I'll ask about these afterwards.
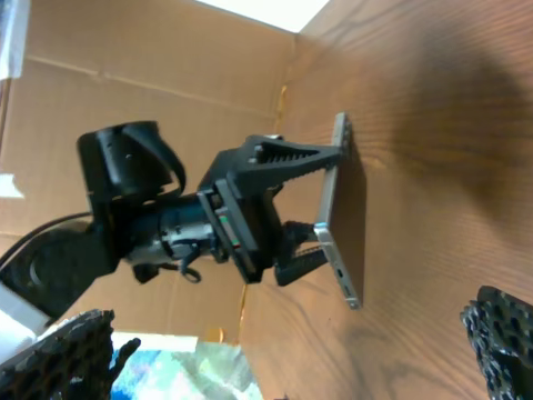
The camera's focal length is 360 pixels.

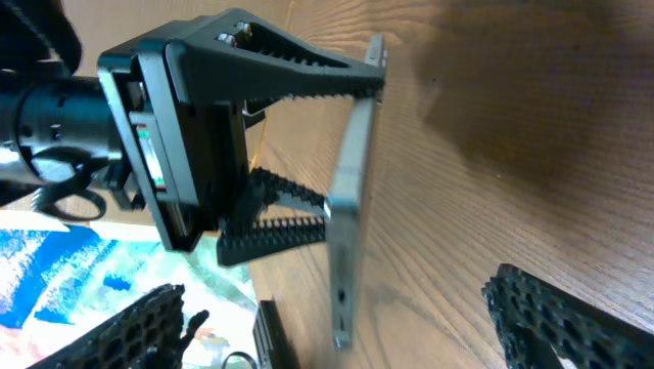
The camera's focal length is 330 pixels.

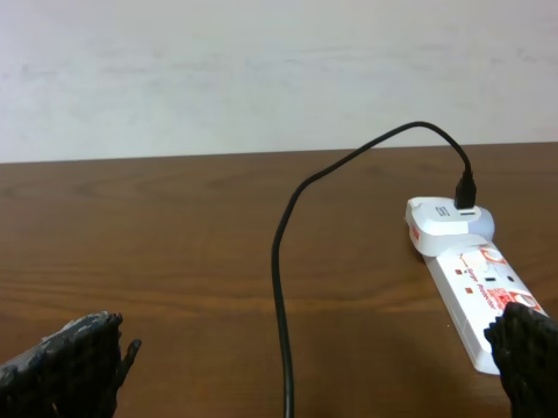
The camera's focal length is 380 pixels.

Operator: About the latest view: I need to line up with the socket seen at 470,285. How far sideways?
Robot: That's 14.0 centimeters right.
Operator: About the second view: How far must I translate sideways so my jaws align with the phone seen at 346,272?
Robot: About 0.7 centimeters right, I think.
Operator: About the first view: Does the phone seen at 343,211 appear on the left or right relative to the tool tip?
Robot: Right, that's it.
